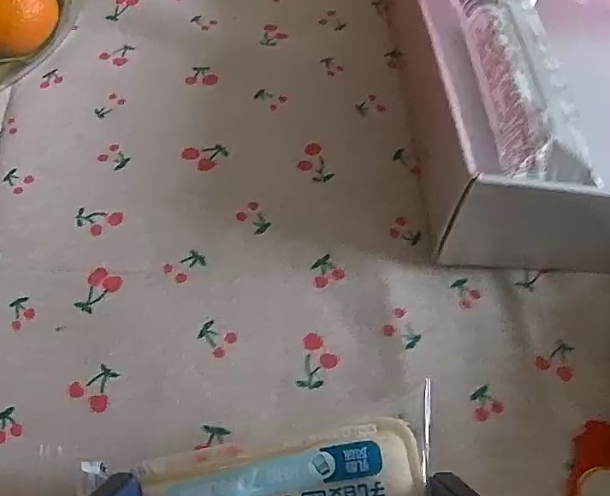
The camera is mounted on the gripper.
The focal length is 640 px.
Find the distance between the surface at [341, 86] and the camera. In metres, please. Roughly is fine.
approximately 0.26 metres
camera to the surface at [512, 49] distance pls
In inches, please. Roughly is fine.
approximately 9 inches
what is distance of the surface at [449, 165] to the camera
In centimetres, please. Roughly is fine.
approximately 20 centimetres
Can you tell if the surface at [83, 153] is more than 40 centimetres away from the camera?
no
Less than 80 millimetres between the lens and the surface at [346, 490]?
no
